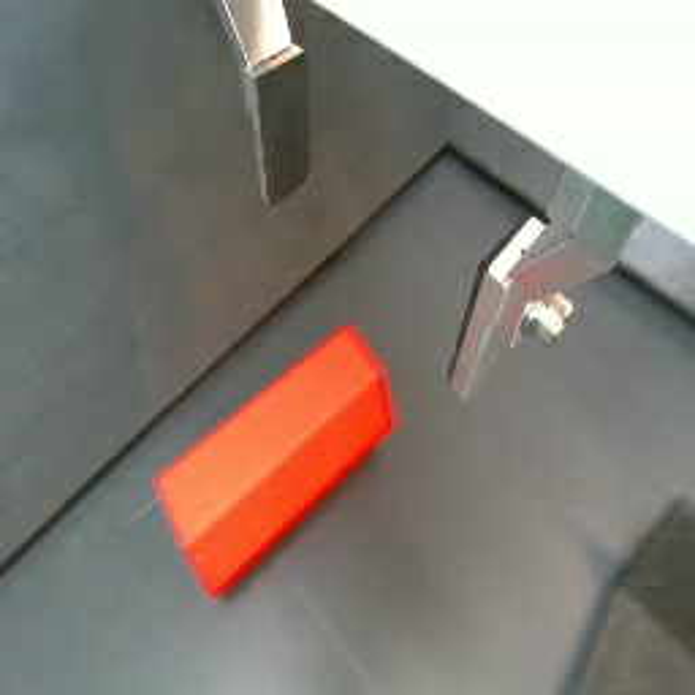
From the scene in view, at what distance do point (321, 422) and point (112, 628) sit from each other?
0.385 ft

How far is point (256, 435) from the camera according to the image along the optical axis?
182 millimetres

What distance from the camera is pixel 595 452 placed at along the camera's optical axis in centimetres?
22.9

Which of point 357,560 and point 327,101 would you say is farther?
point 327,101

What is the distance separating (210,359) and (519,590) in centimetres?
18.2

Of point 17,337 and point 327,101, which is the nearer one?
point 17,337

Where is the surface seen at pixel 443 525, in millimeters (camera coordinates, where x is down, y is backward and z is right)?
(65, -211, 52)

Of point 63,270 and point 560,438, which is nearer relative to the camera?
point 63,270

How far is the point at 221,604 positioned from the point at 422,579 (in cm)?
9.4

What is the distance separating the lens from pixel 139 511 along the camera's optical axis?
0.212 m

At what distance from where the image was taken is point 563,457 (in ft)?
0.745

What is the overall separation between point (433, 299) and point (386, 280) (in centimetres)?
3.1

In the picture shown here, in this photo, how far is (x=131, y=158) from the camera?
214 millimetres

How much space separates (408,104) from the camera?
30.7cm

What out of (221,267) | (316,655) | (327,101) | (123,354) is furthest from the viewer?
(327,101)

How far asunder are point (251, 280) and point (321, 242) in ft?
0.170

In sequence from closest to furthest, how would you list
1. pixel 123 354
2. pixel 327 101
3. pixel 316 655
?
pixel 316 655 → pixel 123 354 → pixel 327 101

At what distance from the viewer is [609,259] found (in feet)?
0.303

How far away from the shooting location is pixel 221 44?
0.766 feet

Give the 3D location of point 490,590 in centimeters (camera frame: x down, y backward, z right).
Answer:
(8.4, -19.8, 7.1)

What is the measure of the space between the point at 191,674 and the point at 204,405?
0.329 ft

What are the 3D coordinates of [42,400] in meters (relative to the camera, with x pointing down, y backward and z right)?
(0.018, -0.199, -0.140)

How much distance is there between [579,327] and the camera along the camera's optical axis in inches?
10.47
